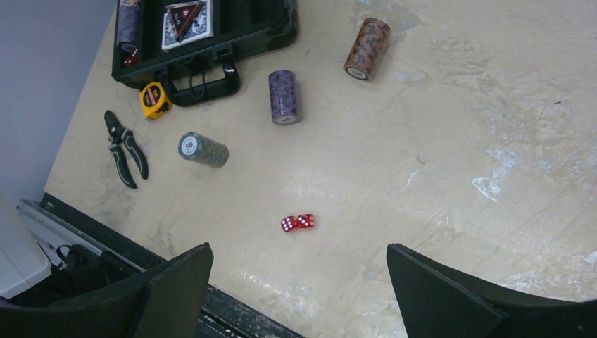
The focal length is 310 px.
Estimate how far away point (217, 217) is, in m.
0.460
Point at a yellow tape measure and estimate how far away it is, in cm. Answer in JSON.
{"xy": [153, 98], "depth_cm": 52.1}
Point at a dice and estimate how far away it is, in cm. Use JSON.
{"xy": [301, 222], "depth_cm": 39.5}
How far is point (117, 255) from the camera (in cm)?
51.7
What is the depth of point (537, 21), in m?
0.352
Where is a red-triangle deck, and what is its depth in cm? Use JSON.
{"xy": [188, 15], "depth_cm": 46.2}
